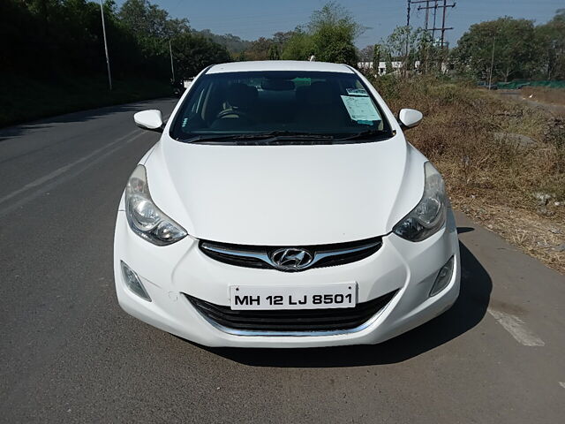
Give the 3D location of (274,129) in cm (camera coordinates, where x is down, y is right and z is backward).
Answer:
(-57, -5, -328)

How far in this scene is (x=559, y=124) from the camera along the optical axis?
824 centimetres

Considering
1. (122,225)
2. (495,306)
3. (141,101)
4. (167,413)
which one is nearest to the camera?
(167,413)

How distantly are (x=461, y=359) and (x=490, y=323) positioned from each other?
18.7 inches

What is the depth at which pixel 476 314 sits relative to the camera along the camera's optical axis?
3.00m

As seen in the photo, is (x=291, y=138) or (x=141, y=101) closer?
(x=291, y=138)

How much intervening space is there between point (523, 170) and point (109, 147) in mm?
7535

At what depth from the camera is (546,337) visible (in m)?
2.76

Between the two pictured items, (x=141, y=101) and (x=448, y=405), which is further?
(x=141, y=101)

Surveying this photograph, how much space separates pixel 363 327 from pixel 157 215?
45.3 inches

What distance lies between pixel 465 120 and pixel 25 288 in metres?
7.77

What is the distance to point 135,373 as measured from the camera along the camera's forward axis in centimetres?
245

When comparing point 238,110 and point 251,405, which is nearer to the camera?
point 251,405

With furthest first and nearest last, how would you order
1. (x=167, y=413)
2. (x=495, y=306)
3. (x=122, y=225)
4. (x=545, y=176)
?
(x=545, y=176)
(x=495, y=306)
(x=122, y=225)
(x=167, y=413)

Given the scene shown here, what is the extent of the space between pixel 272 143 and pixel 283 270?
1130 mm

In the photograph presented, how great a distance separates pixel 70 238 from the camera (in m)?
4.41

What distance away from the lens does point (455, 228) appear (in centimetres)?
269

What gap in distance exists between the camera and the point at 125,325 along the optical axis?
2.89 m

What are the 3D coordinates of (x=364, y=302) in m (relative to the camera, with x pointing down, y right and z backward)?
(0.42, 0.38, -2.22)

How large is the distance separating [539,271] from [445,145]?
4.26 meters

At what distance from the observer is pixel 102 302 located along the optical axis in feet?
10.5

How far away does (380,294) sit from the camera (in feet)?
7.29

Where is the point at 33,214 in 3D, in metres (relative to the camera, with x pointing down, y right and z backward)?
(0.02, -2.67, -5.14)
